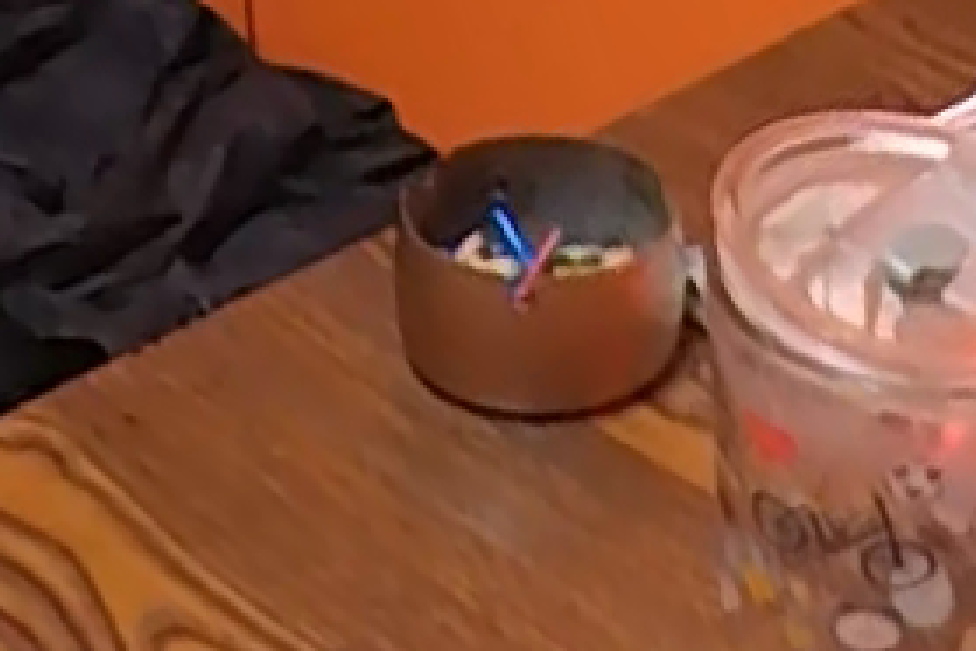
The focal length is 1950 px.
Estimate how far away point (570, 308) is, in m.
0.574
